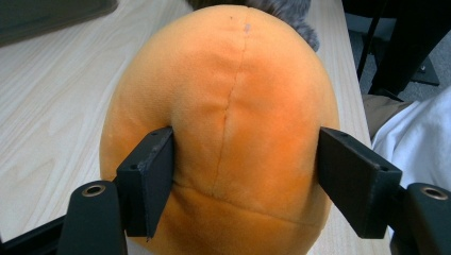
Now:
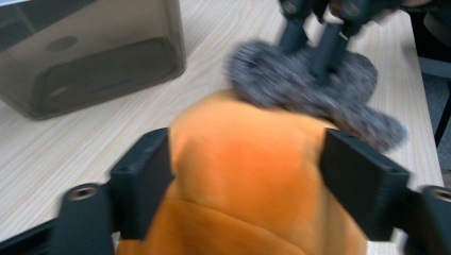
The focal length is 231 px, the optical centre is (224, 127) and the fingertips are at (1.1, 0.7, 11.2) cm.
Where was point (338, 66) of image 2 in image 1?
out of view
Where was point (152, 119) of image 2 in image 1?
[88, 55]
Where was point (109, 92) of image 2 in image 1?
[26, 28]
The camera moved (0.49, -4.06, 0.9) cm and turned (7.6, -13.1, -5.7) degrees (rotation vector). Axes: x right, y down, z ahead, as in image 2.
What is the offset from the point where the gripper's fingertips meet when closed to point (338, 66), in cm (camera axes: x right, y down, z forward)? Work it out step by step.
Same point in image 1: out of view, so can't triangulate
Estimated depth ≈ 12.0 cm
Right of the camera = (x - centre x) * depth / focal length = (338 - 224) * 12.0 / 231 = 5.9 cm
Down from the camera = (y - centre y) * depth / focal length = (66 - 127) * 12.0 / 231 = -3.2 cm
From the fingertips = (right, down, depth) - fingertips = (5.9, -3.2, 12.0) - (1.1, 0.7, 11.2) = (4.8, -3.9, 0.8) cm
Would closing now pinch that exact spot? no
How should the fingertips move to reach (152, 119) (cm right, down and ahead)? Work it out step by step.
Same point in image 1: (88, 55)
Lens distortion: small
Without the rotation = (88, 55) rotated by (-7.6, 13.1, 5.7) degrees = (160, 84)
Shift in y = 84 - 119 = -35 px
Pixels from centre = 84 - 127 = -43 px
Depth = (focal length * move down - pixels from centre * move ahead) / shift = (231 * (-4.06) - (-43) * 0.9) / (-35) = (-937.86 - (-38.7)) / (-35) = -899.16 / (-35) = 25.7 cm
Right of the camera = (x - centre x) * depth / focal length = (152 - 224) * 25.7 / 231 = -8.0 cm
Down from the camera = (y - centre y) * depth / focal length = (119 - 127) * 25.7 / 231 = -0.9 cm
From the fingertips = (right, down, depth) - fingertips = (-8.0, -0.9, 25.7) - (1.1, 0.7, 11.2) = (-9.1, -1.6, 14.5) cm
Would closing now pinch that exact spot? no
